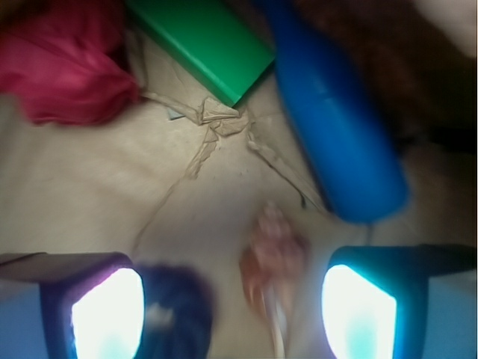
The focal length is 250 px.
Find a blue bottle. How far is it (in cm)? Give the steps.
Position in the image: (336, 127)
Opposite edges: (291, 121), (363, 88)
Apparent span = sqrt((363 - 291)^2 + (121 - 88)^2) = 79 px
Actual span: about 3.3 cm
Depth = focal length * actual span / apparent span = 250 * 3.3 / 79 = 10.4 cm
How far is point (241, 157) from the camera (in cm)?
12.5
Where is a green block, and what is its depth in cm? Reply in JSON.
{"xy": [201, 41], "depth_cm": 10.5}
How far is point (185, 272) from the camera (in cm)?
12.6
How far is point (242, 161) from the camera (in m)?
0.12
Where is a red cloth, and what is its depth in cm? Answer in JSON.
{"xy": [63, 63], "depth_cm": 8.3}
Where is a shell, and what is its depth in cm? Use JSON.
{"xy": [273, 257], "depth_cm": 12.0}
